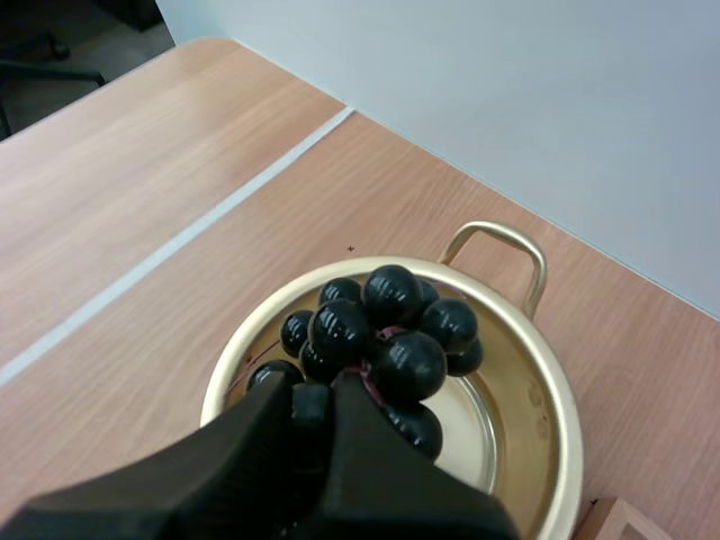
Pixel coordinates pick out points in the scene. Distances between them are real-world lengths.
As the crow flies, the spot at <87, 453> to the spot at <114, 26> is 2042 millimeters.
The spot at <19, 117> sits deeper in the scene than the spot at <56, 254>, by 1150 millimeters.
From the viewpoint of this photo, the spot at <421, 474> is 62 millimeters away.
